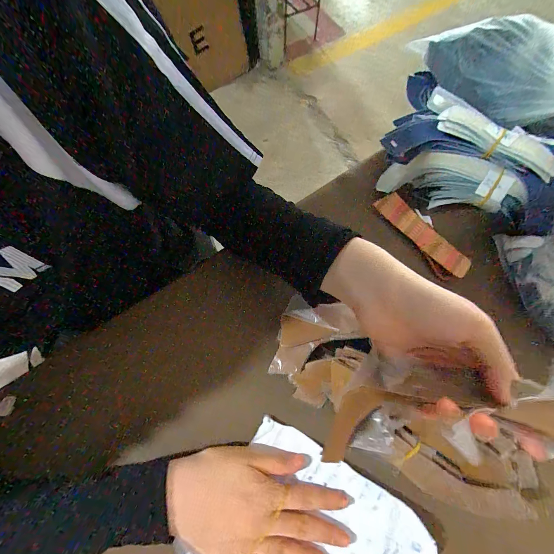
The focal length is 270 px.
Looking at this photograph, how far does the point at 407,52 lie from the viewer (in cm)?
37.7

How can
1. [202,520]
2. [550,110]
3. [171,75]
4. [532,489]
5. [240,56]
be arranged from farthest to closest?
[240,56] > [550,110] > [532,489] > [202,520] > [171,75]

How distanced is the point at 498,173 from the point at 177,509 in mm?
465

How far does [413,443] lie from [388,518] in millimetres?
77

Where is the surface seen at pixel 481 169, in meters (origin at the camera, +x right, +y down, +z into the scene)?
(0.233, -0.122, 0.306)

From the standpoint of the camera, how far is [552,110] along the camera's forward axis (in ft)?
0.954

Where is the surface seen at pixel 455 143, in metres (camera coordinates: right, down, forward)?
(0.200, -0.149, 0.300)

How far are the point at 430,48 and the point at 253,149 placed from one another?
0.274m

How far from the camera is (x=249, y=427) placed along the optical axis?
0.314 metres

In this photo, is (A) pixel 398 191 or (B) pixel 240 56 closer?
(A) pixel 398 191

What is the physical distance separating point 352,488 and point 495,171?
0.373 metres

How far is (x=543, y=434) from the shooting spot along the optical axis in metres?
0.165

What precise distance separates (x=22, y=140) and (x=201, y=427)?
12.06 inches

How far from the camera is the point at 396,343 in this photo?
21.7 centimetres

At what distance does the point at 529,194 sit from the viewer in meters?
0.303

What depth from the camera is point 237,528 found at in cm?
23.7

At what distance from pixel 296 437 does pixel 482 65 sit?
18.17 inches

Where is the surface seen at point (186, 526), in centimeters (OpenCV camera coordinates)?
(-7.7, 21.1, 22.8)

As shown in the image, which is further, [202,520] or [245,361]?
[245,361]

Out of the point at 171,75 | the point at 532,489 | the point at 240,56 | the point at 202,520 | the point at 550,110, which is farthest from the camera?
the point at 240,56

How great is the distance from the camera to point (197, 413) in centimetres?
31.8

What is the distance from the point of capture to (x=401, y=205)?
1.134 ft

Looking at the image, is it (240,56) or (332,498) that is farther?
(240,56)
